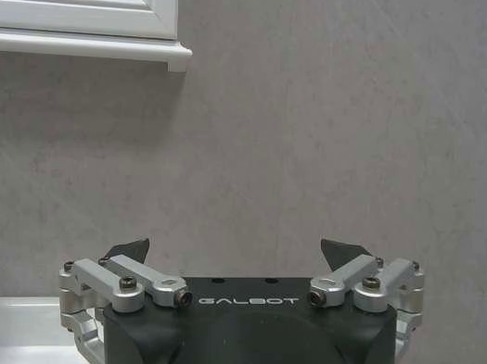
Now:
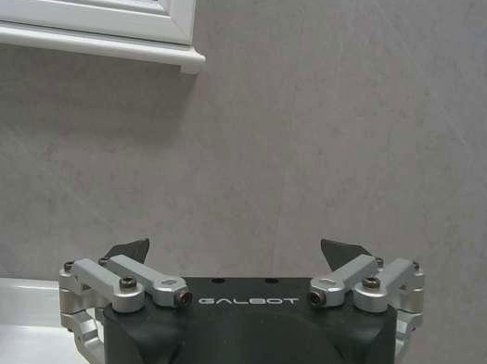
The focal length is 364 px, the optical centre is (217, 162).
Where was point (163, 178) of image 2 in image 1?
[157, 182]
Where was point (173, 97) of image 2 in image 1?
[162, 97]
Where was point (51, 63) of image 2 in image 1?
[33, 69]
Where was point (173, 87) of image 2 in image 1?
[161, 87]
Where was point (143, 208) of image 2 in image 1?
[138, 215]
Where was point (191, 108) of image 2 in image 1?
[181, 108]
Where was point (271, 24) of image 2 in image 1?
[258, 16]
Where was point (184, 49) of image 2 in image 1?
[169, 44]
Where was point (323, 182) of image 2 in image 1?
[322, 175]
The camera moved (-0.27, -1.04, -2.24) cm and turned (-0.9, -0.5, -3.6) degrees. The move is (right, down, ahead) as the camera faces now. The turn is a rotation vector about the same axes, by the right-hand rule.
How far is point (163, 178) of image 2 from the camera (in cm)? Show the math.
Same point in image 1: (157, 182)
Lens distortion: small
Corrected for the turn = (157, 182) rotated by (0.9, 0.5, 3.6) degrees = (159, 173)
Shift in y = 173 - 178 = -5 px, too small to triangulate
Estimated depth ≈ 60.3 cm
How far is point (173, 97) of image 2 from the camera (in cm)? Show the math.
Same point in image 1: (162, 97)
Lens distortion: small
Corrected for the turn = (162, 97) rotated by (0.9, 0.5, 3.6) degrees = (169, 88)
Shift in y = 88 - 97 = -9 px, too small to triangulate
Estimated depth ≈ 58.4 cm
